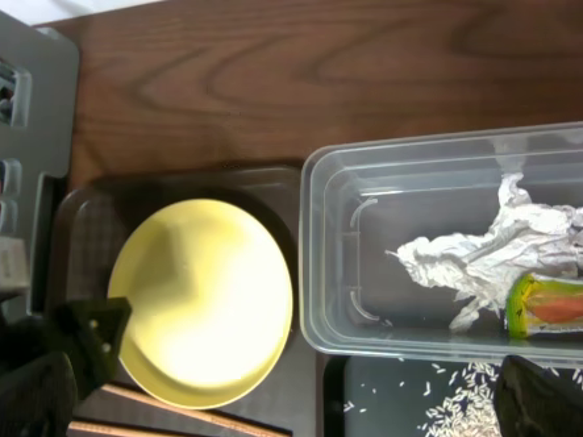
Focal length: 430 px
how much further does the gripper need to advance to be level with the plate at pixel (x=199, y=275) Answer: 11.1 inches more.
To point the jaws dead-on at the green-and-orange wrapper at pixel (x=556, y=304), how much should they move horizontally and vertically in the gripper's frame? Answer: Go 7.3 inches to the right and 3.6 inches down.
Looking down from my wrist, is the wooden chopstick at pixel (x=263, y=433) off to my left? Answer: yes
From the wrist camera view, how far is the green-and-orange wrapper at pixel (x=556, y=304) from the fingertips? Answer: 10.6 inches away.
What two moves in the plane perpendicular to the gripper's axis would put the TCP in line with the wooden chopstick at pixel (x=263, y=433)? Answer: To line the gripper up with the wooden chopstick at pixel (x=263, y=433) in its own frame, it should move 0.6 inches to the left and 9.2 inches down.
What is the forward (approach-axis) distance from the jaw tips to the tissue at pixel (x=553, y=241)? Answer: About 7.8 inches.
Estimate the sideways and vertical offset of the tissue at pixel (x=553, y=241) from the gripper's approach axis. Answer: The alignment correction needed for the tissue at pixel (x=553, y=241) in the tool frame is 7.5 inches to the right and 2.2 inches down.
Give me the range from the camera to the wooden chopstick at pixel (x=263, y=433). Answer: 14.3 inches, roughly.
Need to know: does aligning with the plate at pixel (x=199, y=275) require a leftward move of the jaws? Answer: yes
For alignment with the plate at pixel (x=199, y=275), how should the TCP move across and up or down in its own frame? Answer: To line the gripper up with the plate at pixel (x=199, y=275) in its own frame, it should move 3.1 inches to the left and 5.2 inches down.
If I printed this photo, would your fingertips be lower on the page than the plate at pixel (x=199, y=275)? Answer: Yes.
